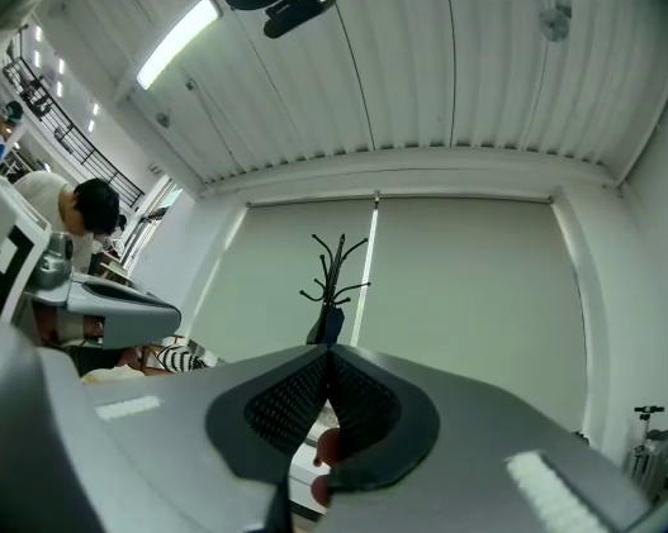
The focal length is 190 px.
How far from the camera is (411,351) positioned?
1.122 meters

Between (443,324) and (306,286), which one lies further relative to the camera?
(306,286)

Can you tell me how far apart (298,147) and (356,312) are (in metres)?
1.707

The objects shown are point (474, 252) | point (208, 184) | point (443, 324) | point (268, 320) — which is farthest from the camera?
point (208, 184)

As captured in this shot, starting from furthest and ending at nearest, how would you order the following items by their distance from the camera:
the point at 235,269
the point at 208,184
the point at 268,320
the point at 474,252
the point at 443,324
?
1. the point at 208,184
2. the point at 235,269
3. the point at 268,320
4. the point at 474,252
5. the point at 443,324

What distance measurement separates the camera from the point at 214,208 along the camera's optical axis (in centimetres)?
233.3

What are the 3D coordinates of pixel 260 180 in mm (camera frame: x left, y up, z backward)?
(891, 1035, -2084)

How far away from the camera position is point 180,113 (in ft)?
4.667

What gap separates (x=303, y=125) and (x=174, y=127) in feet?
5.831

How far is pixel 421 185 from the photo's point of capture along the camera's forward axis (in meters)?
1.515

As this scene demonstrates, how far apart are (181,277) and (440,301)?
8.544 feet

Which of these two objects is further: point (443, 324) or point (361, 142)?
point (361, 142)

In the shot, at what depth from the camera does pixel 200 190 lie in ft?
8.601

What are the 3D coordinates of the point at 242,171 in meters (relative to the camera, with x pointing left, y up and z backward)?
(1.231, 1.267, -2.238)

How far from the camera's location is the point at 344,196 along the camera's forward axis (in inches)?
72.68

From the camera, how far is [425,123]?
1.242 metres

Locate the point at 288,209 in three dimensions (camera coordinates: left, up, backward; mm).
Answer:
(516, 643, -2065)

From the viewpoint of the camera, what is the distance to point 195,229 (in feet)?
7.425

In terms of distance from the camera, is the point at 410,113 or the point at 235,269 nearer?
the point at 410,113

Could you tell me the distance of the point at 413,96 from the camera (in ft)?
3.511

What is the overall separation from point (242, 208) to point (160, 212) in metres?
4.046

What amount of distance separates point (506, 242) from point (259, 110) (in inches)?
95.24

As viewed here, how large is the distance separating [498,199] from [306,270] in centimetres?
181.6
